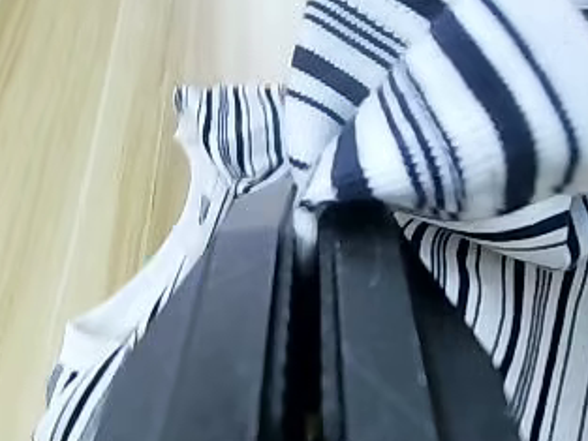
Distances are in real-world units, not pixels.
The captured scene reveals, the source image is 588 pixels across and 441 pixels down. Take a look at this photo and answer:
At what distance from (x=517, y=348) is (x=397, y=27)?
0.125 metres

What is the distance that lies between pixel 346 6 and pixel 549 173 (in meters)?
0.043

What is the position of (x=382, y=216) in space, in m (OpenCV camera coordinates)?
(0.012, -0.001, 0.074)

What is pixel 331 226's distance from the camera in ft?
0.240

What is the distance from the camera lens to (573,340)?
169 mm

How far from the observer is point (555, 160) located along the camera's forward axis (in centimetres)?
6.4

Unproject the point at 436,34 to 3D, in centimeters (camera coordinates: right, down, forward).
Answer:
(2.0, -2.6, 7.5)

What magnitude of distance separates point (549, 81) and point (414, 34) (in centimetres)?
2.2

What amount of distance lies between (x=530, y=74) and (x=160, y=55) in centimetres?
35.3

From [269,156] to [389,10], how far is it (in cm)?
17.4

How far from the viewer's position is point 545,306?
177 millimetres

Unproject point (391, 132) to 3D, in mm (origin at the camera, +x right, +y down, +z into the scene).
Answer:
(13, -12, 74)

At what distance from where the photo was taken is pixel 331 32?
0.090 m

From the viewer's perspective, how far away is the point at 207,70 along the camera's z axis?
0.358m

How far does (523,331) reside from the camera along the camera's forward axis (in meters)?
0.175

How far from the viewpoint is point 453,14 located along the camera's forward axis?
0.075 metres

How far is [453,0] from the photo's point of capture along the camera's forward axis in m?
0.075
